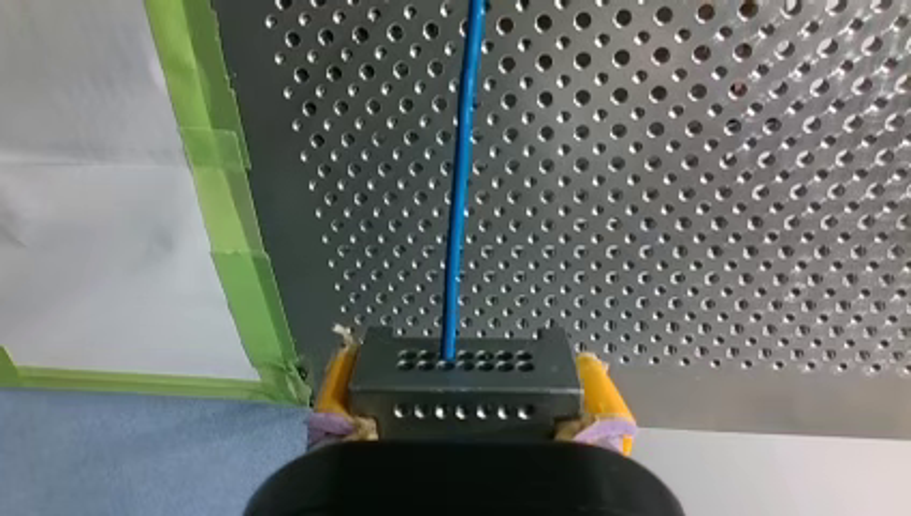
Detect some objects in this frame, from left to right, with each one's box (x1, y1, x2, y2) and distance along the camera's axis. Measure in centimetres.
green tape: [0, 346, 19, 387]; 60.1 cm
white paper sheet: [0, 0, 258, 378]; 49.6 cm
green tape: [17, 368, 290, 402]; 59.6 cm
green tape: [146, 0, 309, 402]; 37.4 cm

